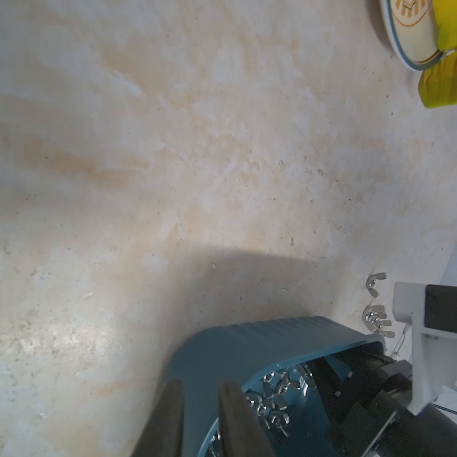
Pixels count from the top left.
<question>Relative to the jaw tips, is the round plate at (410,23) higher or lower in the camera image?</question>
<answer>higher</answer>
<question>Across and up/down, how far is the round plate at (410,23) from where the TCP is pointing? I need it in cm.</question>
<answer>20.1 right / 14.7 up</answer>
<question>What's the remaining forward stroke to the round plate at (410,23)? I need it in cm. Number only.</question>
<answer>23.1</answer>
